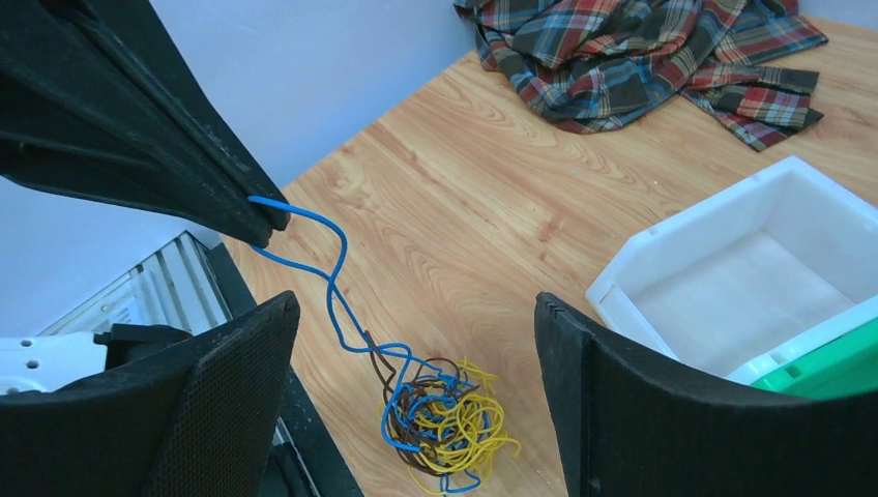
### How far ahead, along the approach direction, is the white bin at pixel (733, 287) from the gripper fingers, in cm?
around 13.0 centimetres

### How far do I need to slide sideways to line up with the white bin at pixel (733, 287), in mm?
253 millimetres to the right

